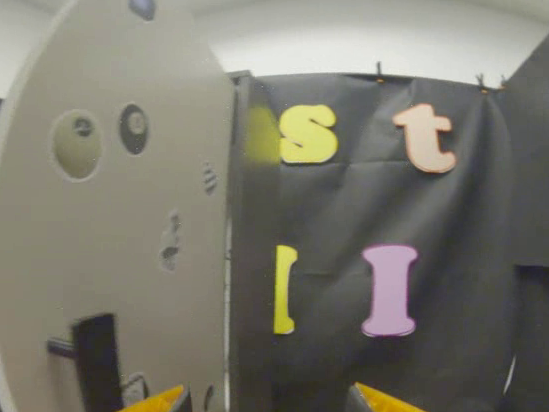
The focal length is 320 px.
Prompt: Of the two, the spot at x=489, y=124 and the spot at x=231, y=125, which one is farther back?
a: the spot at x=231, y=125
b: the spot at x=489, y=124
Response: b

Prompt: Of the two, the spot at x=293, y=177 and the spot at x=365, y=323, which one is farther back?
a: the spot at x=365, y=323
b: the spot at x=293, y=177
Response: b

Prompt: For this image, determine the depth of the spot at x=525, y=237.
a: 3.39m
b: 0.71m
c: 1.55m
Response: b

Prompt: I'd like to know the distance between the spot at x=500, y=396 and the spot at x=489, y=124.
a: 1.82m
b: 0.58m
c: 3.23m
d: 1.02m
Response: d

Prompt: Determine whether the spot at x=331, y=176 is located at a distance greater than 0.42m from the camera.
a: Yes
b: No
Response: a

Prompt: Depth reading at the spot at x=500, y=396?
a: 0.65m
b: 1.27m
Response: a

